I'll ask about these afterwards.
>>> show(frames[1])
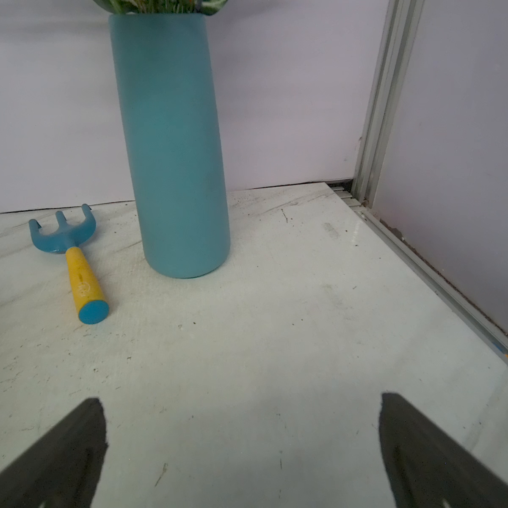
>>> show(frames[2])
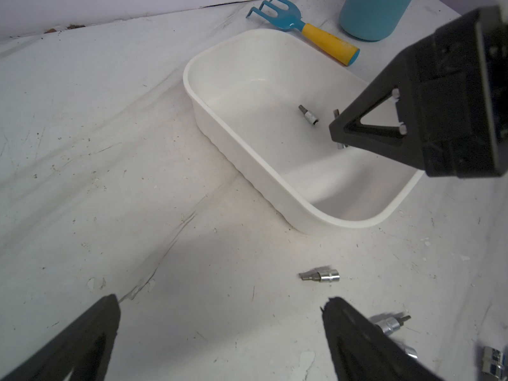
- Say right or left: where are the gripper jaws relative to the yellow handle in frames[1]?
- right
